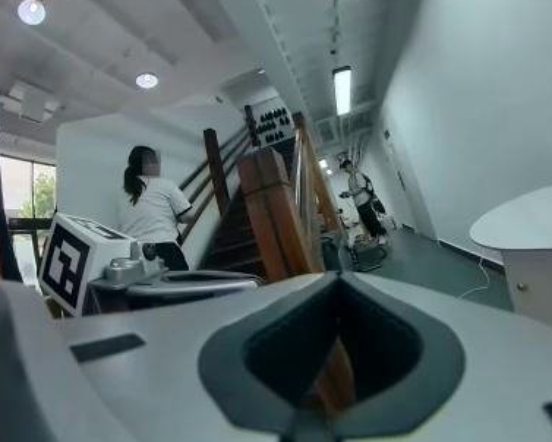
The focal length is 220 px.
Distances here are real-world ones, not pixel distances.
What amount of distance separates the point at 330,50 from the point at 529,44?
2.027m

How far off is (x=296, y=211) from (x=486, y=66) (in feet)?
4.252

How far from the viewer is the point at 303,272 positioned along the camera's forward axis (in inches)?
32.60

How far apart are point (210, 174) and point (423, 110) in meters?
2.864

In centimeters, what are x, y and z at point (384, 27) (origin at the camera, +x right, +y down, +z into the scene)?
(104.2, -201.8, 152.4)

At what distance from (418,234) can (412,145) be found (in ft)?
5.916

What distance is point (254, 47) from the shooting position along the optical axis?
154.1 centimetres

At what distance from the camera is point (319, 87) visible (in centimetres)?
265.0

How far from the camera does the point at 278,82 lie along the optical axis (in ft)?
7.072

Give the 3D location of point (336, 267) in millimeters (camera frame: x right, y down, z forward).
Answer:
(554, 455, 2089)

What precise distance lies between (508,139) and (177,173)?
3128mm

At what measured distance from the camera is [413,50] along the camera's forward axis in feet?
4.129

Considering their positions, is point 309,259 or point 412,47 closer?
point 309,259

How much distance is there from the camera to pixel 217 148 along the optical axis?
3403mm

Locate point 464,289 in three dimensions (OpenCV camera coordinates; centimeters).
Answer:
(149.8, 67.2, 143.0)

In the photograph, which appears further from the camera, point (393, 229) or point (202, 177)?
point (393, 229)

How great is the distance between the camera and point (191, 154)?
2.970 metres

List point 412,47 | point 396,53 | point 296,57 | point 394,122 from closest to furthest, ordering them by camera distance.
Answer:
1. point 412,47
2. point 396,53
3. point 296,57
4. point 394,122

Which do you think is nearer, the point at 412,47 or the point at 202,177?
the point at 412,47

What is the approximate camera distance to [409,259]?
2617mm

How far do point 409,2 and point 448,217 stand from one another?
2.199 metres

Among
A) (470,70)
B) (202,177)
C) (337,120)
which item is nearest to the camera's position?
(470,70)

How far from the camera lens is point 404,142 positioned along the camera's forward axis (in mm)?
2462
